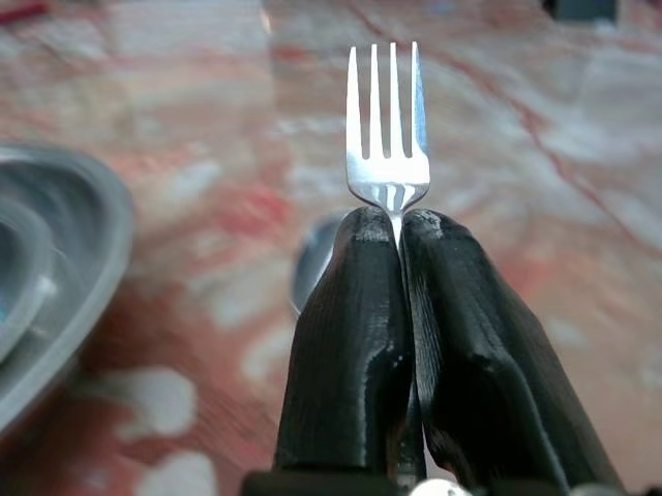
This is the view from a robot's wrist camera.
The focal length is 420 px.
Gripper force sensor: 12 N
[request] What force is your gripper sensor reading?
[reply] My gripper force sensor reads 12 N.
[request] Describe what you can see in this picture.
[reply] Two black gripper fingers hold a silver fork upright above a reddish, marbled surface, with part of a round metal dish at the left.
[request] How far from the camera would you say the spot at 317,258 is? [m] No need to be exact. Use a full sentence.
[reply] Relative to the camera, the spot at 317,258 sits at a depth of 0.18 m.
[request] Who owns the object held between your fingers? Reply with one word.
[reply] Unknown
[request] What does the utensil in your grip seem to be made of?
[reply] Shiny silver metal
